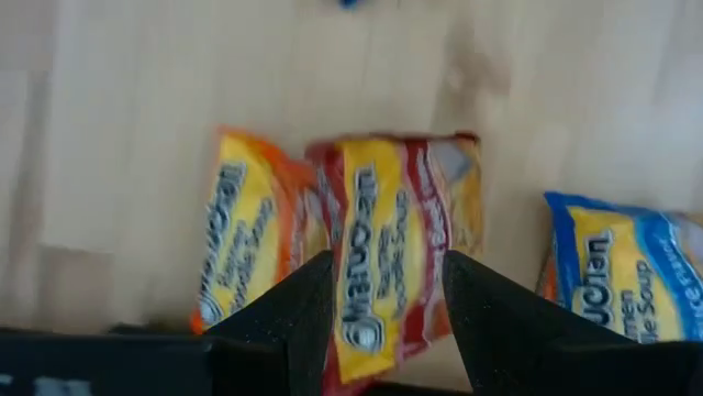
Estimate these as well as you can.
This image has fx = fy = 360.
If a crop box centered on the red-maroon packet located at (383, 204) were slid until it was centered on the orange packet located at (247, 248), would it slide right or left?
Left.
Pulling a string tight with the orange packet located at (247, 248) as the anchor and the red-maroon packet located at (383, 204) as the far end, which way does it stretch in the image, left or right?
Right.
